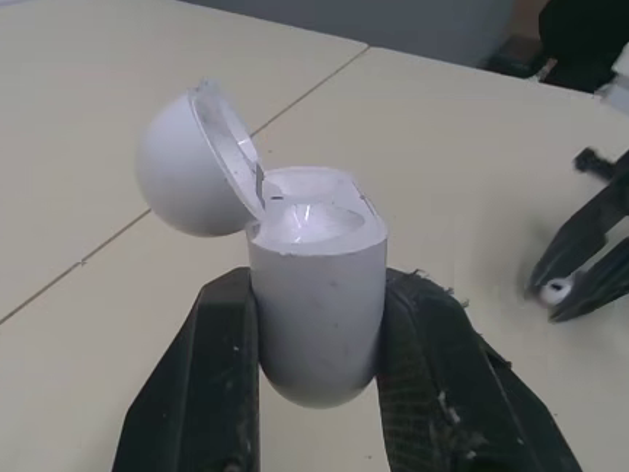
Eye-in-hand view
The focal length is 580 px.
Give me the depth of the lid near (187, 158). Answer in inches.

3.1

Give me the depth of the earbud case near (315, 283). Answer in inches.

3.0

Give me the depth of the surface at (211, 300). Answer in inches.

3.1

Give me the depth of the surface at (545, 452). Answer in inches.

2.4

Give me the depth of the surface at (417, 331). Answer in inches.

2.9

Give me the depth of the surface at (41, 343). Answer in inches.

9.2

